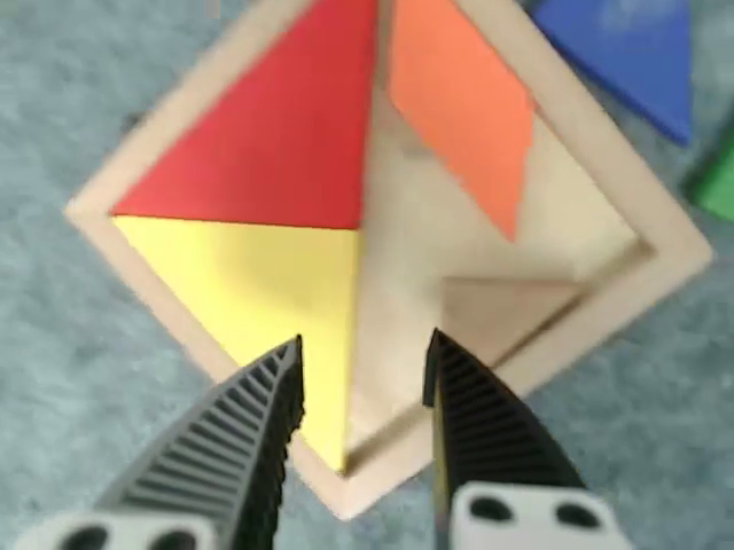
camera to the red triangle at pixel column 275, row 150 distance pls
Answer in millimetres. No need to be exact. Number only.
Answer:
135
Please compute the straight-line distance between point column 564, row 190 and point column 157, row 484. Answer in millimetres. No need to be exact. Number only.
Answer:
110
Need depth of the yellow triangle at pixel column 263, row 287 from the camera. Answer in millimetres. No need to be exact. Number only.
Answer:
143
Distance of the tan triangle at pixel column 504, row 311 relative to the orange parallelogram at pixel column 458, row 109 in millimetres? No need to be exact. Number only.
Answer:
53
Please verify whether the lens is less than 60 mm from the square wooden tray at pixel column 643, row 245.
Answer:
no
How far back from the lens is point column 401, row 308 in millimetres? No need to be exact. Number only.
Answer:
143
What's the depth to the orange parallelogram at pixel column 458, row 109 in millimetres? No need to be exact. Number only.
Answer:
125
